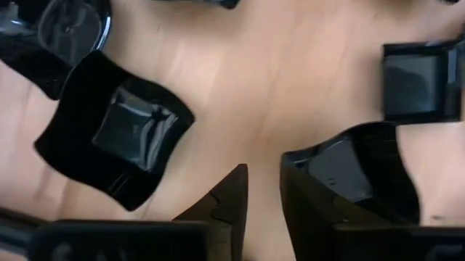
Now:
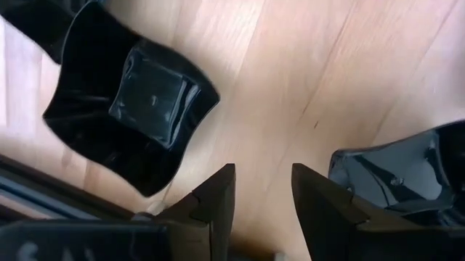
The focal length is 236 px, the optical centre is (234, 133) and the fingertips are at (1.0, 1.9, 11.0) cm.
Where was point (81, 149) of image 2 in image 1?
[67, 172]
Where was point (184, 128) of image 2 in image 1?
[163, 151]
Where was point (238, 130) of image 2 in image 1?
[207, 151]
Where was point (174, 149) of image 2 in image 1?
[153, 170]
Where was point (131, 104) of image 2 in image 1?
[114, 133]
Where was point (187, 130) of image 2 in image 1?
[166, 153]
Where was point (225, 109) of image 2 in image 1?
[196, 134]
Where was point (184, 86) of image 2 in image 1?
[164, 114]
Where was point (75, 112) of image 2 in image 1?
[66, 138]
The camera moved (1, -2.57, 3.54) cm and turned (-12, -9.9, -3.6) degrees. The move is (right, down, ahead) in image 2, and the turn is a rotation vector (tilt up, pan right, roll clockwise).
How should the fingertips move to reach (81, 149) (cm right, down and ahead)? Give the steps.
Match in image 1: (67, 172)
Lens distortion: small
Corrected for the turn = (67, 172) rotated by (12, 9.9, 3.6) degrees = (123, 113)
Disparity in x = 123 - 81 = 42 px
Pixels from centre = 123 - 234 = -111 px
Depth = (focal length * move right - pixels from centre * move ahead) / disparity = (236 * 1 - (-111) * 3.54) / 42 = (236 - (-392.94)) / 42 = 628.94 / 42 = 15.0 cm
Right of the camera = (x - centre x) * depth / focal length = (81 - 234) * 15.0 / 236 = -9.7 cm
Down from the camera = (y - centre y) * depth / focal length = (149 - 133) * 15.0 / 236 = 1.0 cm
Offset = (right, down, depth) - fingertips = (-9.7, 1.0, 15.0) - (1.0, 1.9, 11.0) = (-10.7, -0.9, 4.0) cm
Would closing now pinch that exact spot? no
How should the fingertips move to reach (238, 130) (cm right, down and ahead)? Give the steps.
Match in image 1: (207, 151)
Lens distortion: small
Corrected for the turn = (207, 151) rotated by (12, 9.9, 3.6) degrees = (248, 101)
Disparity in y = 101 - 130 = -29 px
Pixels from centre = 101 - 133 = -32 px
Depth = (focal length * move down - pixels from centre * move ahead) / disparity = (236 * (-2.57) - (-32) * 3.54) / (-29) = (-606.52 - (-113.28)) / (-29) = -493.24 / (-29) = 17.0 cm
Right of the camera = (x - centre x) * depth / focal length = (238 - 234) * 17.0 / 236 = 0.3 cm
Down from the camera = (y - centre y) * depth / focal length = (130 - 133) * 17.0 / 236 = -0.2 cm
Offset = (right, down, depth) - fingertips = (0.3, -0.2, 17.0) - (1.0, 1.9, 11.0) = (-0.7, -2.1, 6.0) cm
Would closing now pinch that exact spot? no
